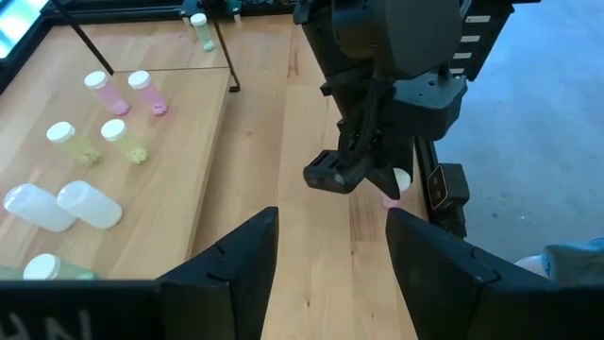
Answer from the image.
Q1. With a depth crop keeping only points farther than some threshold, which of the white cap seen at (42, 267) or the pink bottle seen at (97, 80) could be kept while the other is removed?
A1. the pink bottle

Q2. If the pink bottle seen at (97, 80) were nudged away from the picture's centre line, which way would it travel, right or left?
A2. left

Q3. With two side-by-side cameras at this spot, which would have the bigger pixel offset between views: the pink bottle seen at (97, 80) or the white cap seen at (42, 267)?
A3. the white cap

